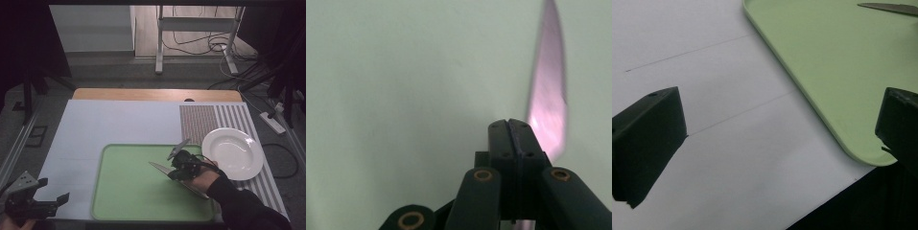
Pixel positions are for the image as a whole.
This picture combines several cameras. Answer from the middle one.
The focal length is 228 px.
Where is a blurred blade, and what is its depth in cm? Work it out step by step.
Position in the image: (549, 94)
Endpoints: (533, 79), (564, 81)
Apparent size = √((564 − 533)² + (81 − 79)²) = 31 px
Physical size ≈ 1.8 cm
Distance from the camera = focal length × physical size ÷ apparent size = 228 × 1.8 ÷ 31 = 13.2 cm
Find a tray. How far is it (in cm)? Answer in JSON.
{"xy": [396, 79], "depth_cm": 14.6}
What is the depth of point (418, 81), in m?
0.143
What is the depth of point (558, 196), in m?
0.062
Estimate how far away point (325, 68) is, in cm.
15.4
